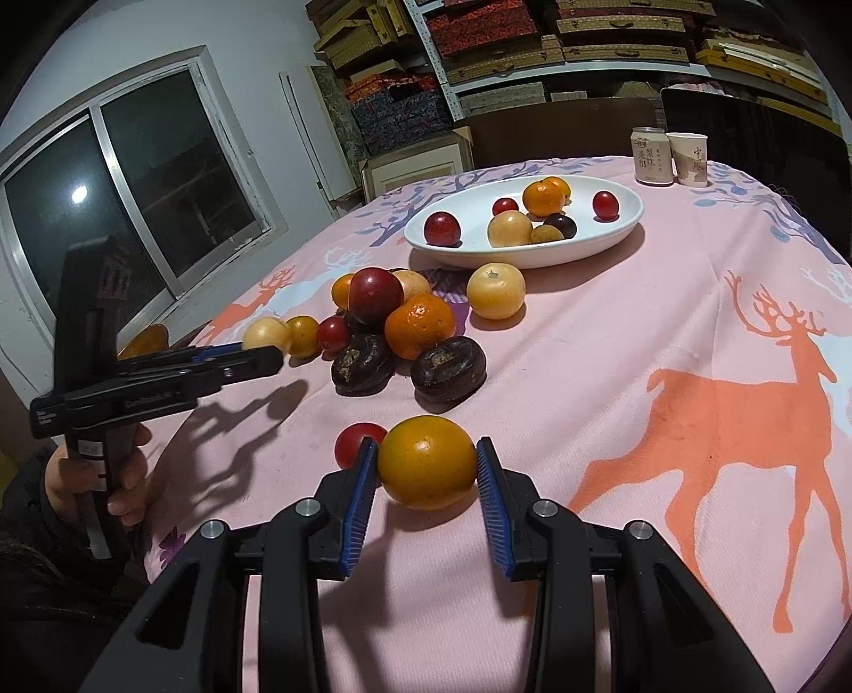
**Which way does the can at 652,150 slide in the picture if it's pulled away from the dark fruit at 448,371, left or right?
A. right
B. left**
A

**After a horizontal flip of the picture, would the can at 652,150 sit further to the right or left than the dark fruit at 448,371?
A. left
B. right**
A

